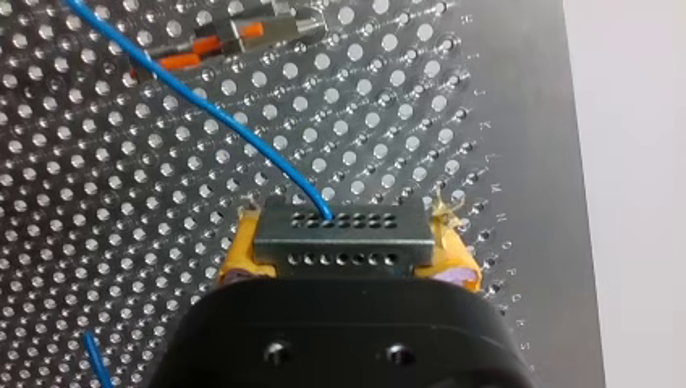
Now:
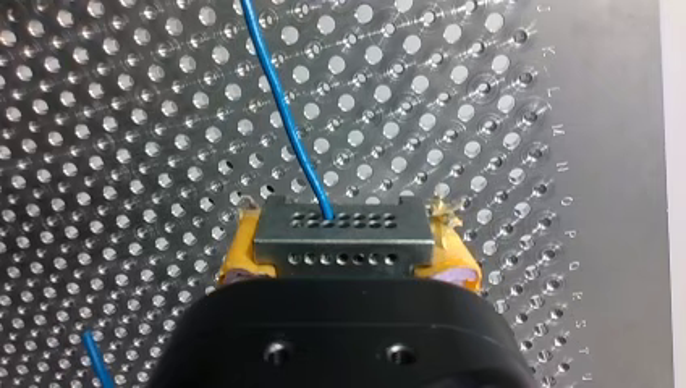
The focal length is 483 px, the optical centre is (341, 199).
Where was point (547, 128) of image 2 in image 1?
[481, 158]
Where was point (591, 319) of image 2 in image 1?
[531, 318]
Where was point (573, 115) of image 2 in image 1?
[502, 147]
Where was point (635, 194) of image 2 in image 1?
[558, 211]
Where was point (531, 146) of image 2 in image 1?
[469, 172]
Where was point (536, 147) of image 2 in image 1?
[473, 174]
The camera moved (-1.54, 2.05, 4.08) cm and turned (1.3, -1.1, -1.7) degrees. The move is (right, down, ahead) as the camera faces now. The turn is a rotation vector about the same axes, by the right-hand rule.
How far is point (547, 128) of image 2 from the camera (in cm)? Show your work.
Match in image 1: (481, 158)
Lens distortion: small
Without the rotation = (481, 158) rotated by (-1.3, 1.1, 1.7) degrees = (492, 173)
Disparity in x = 492 − 547 = -55 px
Pixels from centre = 492 − 341 = 151 px
Depth = (focal length × move right − pixels from centre × move ahead) / disparity = (483 × (-1.54) − 151 × 4.08) / (-55) = (-743.82 − 616.08) / (-55) = -1359.9 / (-55) = 24.7 cm
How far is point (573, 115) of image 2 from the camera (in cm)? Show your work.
Match in image 1: (502, 147)
Lens distortion: small
Without the rotation = (502, 147) rotated by (-1.3, 1.1, 1.7) degrees = (513, 163)
Disparity in x = 513 − 573 = -60 px
Pixels from centre = 513 − 341 = 172 px
Depth = (focal length × move right − pixels from centre × move ahead) / disparity = (483 × (-1.54) − 172 × 4.08) / (-60) = (-743.82 − 701.76) / (-60) = -1445.58 / (-60) = 24.1 cm
